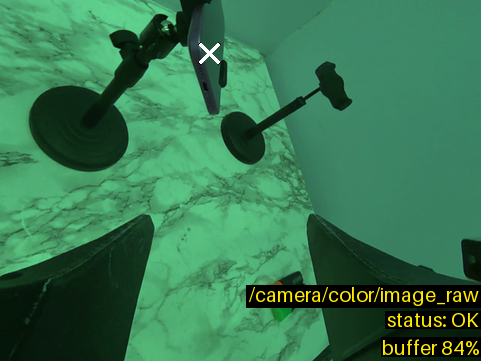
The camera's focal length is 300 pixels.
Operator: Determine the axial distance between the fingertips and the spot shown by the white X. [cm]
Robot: 13.5
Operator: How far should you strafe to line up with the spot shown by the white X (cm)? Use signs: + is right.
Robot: -1.8
